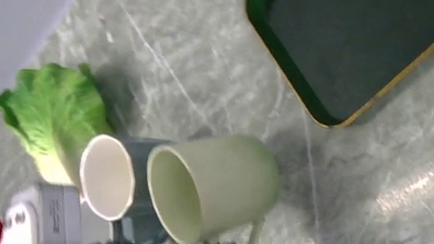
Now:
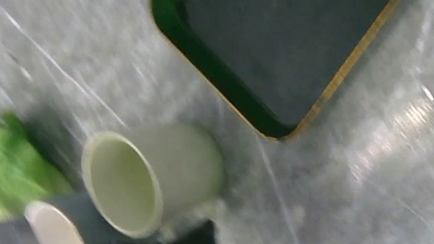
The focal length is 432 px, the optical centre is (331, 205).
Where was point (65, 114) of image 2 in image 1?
[134, 79]
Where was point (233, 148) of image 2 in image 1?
[282, 131]
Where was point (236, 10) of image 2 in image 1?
[316, 16]
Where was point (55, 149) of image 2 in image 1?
[113, 107]
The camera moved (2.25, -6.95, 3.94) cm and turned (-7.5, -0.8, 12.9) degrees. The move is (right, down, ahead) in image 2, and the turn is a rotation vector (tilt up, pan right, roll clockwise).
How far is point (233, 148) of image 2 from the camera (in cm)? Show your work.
In image 1: (282, 131)
Lens distortion: small
Without the rotation = (282, 131) rotated by (7.5, 0.8, -12.9) degrees = (265, 84)
Disparity in y = 84 - 148 = -64 px
Pixels from centre = 84 - 205 = -121 px
Depth = (focal length * move down - pixels from centre * move ahead) / disparity = (432 * (-6.95) - (-121) * 3.94) / (-64) = (-3002.4 - (-476.74)) / (-64) = -2525.66 / (-64) = 39.5 cm
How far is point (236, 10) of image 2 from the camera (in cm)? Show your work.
In image 1: (316, 16)
Lens distortion: small
Without the rotation = (316, 16) rotated by (7.5, 0.8, -12.9) degrees = (270, -47)
Disparity in y = -47 - 10 = -57 px
Pixels from centre = -47 - 205 = -252 px
Depth = (focal length * move down - pixels from centre * move ahead) / disparity = (432 * (-6.95) - (-252) * 3.94) / (-57) = (-3002.4 - (-992.88)) / (-57) = -2009.52 / (-57) = 35.3 cm
